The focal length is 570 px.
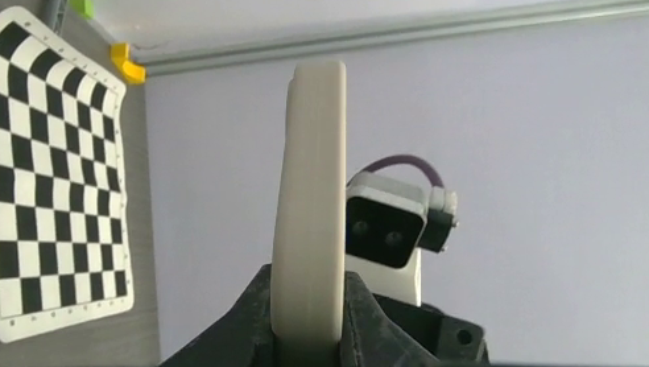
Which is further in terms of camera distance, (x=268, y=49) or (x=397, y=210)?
(x=268, y=49)

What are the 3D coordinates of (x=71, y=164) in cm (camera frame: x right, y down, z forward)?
(-31.1, -2.3, 69.5)

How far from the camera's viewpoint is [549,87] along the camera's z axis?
0.984 m

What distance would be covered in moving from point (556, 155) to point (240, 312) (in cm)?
95.6

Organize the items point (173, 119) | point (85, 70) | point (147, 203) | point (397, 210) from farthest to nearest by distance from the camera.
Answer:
point (173, 119)
point (147, 203)
point (85, 70)
point (397, 210)

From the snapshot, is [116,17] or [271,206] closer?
[116,17]

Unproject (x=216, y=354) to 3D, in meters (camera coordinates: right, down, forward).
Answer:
(-0.016, 0.026, 0.085)

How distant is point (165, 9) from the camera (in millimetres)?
854

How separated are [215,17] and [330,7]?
18.1 cm

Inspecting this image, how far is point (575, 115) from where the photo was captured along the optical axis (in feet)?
3.200

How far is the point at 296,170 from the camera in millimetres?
117

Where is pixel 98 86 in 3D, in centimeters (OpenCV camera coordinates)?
(-31.1, -13.3, 78.0)

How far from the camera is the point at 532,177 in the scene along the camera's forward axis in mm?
964

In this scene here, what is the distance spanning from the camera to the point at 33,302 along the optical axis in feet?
1.894

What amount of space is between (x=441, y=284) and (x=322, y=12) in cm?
48.5

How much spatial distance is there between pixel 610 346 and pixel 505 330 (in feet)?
0.550

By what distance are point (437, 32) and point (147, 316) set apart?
67.4 cm

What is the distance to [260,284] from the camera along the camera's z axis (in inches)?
4.80

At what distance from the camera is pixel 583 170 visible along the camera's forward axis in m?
0.961

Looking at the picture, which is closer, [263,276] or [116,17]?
[263,276]

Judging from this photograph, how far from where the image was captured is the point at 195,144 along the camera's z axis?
3.293 ft

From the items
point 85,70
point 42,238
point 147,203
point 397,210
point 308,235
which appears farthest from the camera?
point 147,203

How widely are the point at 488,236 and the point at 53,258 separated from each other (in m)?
0.662
